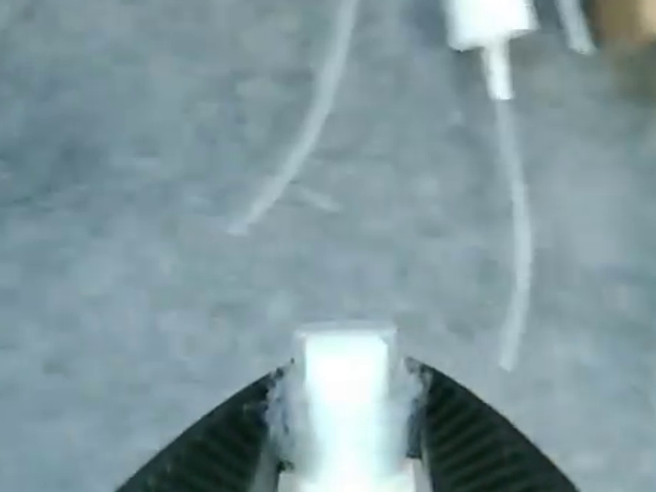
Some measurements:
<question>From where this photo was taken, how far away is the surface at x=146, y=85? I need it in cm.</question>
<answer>22 cm</answer>
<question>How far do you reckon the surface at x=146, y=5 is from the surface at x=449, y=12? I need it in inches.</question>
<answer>4 in</answer>
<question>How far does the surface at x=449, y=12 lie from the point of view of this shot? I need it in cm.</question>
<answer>20 cm</answer>
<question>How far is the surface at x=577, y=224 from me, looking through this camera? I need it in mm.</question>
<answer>219 mm</answer>
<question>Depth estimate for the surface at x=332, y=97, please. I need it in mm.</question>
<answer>215 mm</answer>
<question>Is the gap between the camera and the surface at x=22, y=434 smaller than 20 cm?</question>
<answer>No</answer>
